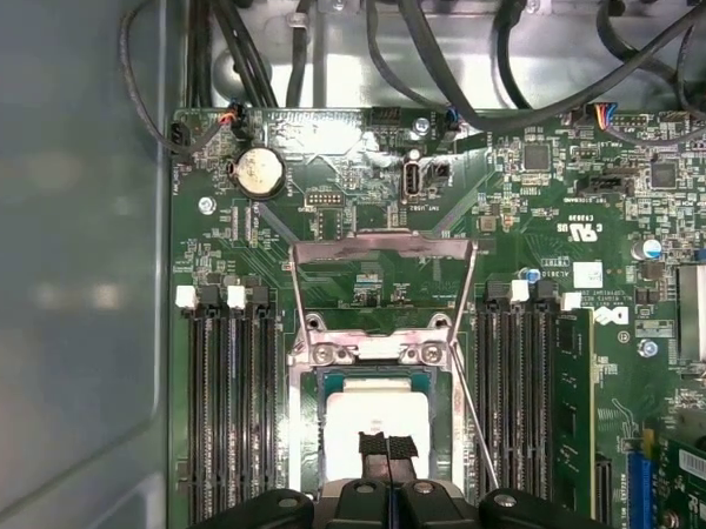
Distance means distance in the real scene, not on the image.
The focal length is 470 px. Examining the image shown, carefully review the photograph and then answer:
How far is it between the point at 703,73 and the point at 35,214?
28.3cm

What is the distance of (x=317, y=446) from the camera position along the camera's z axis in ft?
0.656

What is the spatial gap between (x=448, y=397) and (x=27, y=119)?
0.582ft

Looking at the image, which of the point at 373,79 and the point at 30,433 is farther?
the point at 373,79

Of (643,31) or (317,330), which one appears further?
(643,31)

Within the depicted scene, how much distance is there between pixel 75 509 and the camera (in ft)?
0.461

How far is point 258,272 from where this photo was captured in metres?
0.207

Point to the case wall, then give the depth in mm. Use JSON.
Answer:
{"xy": [67, 285], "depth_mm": 139}

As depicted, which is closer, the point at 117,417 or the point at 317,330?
the point at 117,417

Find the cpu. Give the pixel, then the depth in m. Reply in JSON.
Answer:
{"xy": [363, 406], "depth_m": 0.196}

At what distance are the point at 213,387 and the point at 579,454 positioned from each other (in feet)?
0.502

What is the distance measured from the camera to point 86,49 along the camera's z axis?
15.0cm

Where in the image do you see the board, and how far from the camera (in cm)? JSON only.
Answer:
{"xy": [550, 223], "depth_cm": 20.8}

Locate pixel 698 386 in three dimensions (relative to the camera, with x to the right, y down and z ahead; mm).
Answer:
(156, 55, 204)

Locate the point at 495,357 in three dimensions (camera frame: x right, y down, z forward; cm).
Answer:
(6.3, 4.1, 20.3)

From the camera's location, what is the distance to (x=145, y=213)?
19.2 cm

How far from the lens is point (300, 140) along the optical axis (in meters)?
0.211

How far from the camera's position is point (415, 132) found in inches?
8.28

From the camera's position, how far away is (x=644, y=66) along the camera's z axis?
0.678ft

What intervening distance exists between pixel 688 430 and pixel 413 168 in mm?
149
